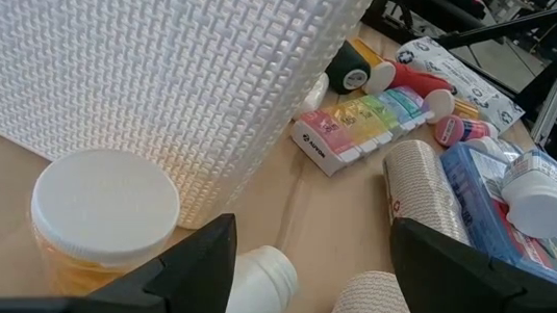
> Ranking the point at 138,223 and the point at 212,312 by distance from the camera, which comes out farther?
The point at 138,223.
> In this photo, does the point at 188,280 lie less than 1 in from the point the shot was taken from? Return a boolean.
False
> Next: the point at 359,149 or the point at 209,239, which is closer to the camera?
The point at 209,239.
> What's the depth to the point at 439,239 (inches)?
About 3.3 in.
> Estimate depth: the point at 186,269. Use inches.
About 2.6 in.
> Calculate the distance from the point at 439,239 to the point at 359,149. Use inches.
About 7.2 in.
